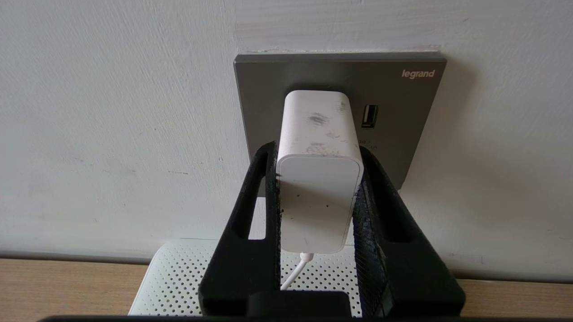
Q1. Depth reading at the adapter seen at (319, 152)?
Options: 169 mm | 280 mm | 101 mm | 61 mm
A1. 101 mm

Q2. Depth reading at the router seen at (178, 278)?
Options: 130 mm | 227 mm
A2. 227 mm

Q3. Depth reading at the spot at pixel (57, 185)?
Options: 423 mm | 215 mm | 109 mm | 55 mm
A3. 215 mm

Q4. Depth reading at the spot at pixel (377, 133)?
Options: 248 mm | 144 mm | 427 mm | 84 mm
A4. 144 mm

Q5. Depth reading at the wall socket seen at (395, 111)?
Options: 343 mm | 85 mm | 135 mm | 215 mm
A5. 135 mm

